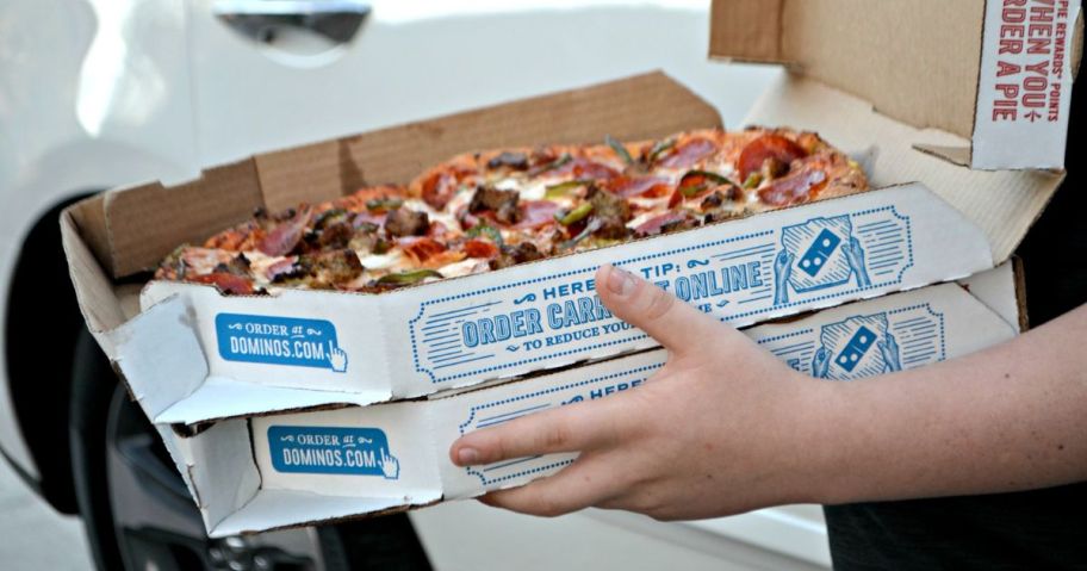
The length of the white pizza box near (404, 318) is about 15.3in.
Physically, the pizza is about 13.6in in length.
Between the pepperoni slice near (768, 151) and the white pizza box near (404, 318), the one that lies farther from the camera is the pepperoni slice.
